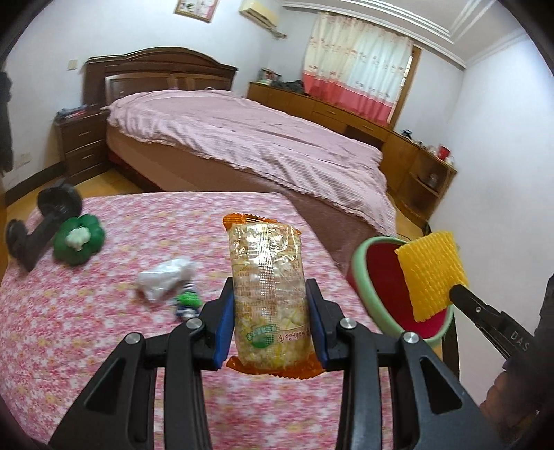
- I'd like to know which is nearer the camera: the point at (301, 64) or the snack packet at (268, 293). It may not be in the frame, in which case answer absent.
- The snack packet at (268, 293).
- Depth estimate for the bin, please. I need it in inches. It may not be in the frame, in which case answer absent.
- Approx. 12 inches.
